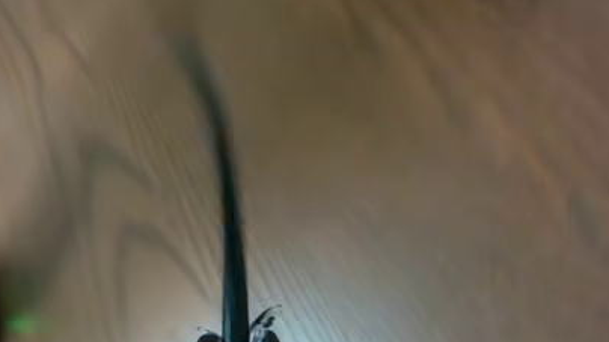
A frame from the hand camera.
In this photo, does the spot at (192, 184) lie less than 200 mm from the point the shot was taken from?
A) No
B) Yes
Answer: A
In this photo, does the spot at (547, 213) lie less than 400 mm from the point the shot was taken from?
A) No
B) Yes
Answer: B
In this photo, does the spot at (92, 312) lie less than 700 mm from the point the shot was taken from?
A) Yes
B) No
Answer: A
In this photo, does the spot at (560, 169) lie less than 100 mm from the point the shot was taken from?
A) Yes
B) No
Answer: B
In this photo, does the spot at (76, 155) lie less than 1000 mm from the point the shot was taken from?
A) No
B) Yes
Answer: B
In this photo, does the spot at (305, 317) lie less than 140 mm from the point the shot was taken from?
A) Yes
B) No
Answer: B
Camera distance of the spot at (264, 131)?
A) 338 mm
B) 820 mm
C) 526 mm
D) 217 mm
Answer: A
